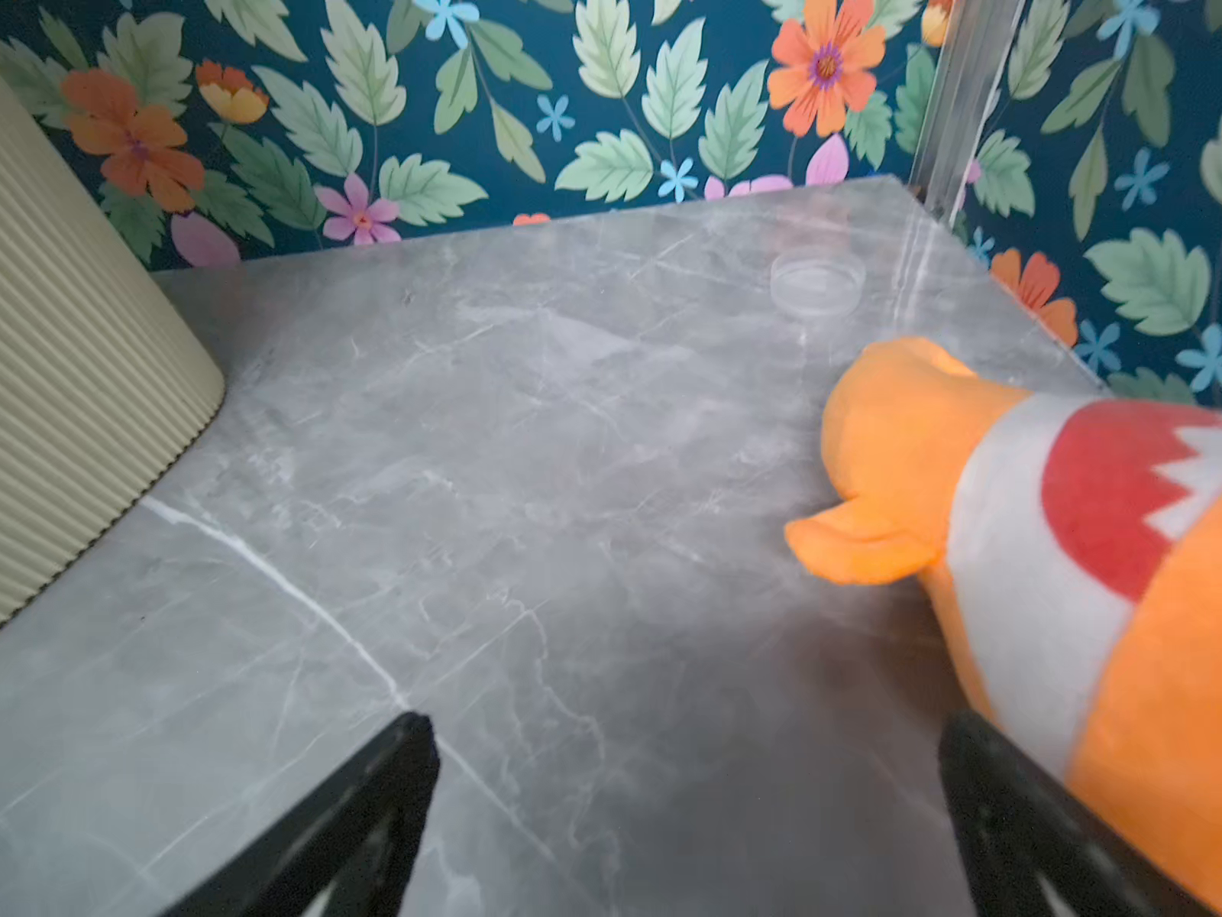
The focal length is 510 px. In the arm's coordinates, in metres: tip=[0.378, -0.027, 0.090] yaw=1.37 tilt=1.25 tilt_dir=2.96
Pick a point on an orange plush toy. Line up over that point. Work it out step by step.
Orange plush toy: pixel (1104, 572)
Where the gripper would land: (695, 835)
Error right in the picture: about 0.090 m
Error up in the picture: about 0.026 m
Picture right, in the arm's axes = (cos(yaw), sin(yaw)) = (cos(1.37), sin(1.37)) = (0.199, 0.980)
Picture up, in the arm's axes = (-sin(yaw), cos(yaw)) = (-0.980, 0.199)
Move = error right * picture right + error up * picture up = 0.090 * (0.199, 0.980) + 0.026 * (-0.980, 0.199) = (-0.008, 0.093) m
New position = tip + move = (0.378, -0.027) + (-0.008, 0.093) = (0.370, 0.066) m
Distance to move = sqrt((-0.008)^2 + 0.093^2) = 0.093 m
Already lined up (within 0.02 m)? 0.093 >= 0.02, so no
